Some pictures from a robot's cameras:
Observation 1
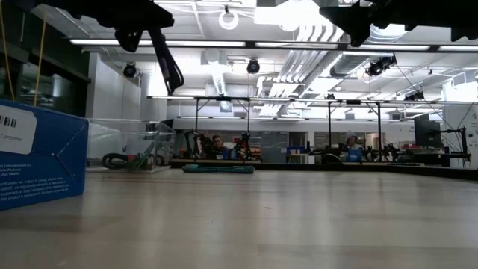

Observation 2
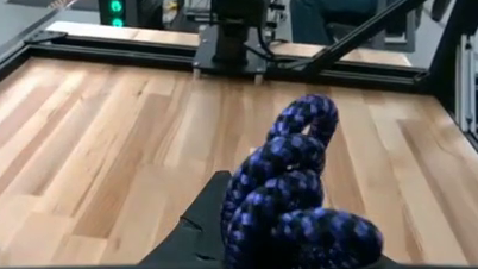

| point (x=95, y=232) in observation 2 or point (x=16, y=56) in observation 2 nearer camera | Point (x=95, y=232) in observation 2. |
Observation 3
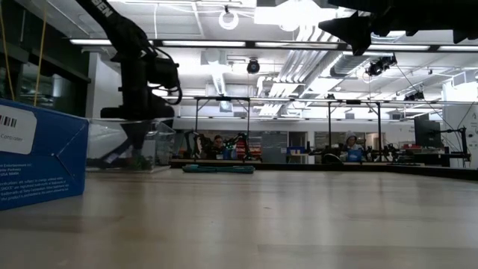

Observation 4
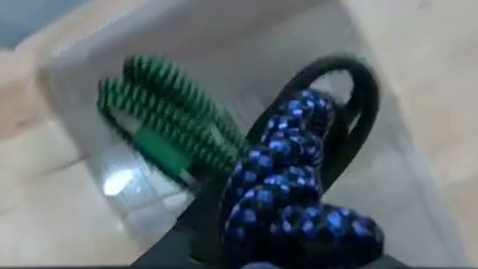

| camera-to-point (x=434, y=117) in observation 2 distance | 61.9 cm. |
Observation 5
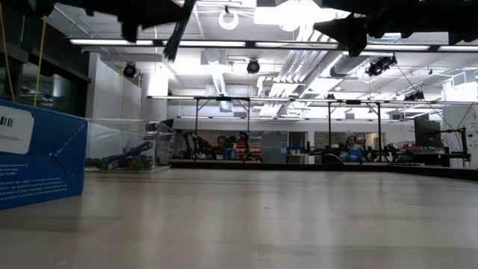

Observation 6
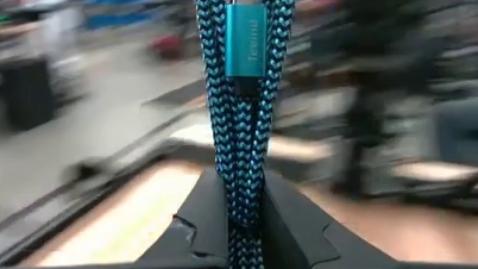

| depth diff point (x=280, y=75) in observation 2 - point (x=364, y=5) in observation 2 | -110.0 cm. |
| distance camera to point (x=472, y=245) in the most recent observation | 54.2 cm. |
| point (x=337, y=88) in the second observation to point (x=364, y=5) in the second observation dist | 128.0 cm. |
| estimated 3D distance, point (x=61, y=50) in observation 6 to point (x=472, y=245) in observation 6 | 436.6 cm. |
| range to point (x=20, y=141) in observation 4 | 16.1 cm. |
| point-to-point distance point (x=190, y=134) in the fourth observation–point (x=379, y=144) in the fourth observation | 8.1 cm. |
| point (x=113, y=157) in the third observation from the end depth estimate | 16.2 cm. |
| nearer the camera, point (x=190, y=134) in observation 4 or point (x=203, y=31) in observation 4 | Point (x=190, y=134) in observation 4. |
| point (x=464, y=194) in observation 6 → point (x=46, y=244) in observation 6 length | 61.5 cm. |
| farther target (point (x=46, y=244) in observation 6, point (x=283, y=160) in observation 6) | Point (x=283, y=160) in observation 6. |
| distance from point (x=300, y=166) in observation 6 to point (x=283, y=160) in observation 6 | 3.9 cm. |
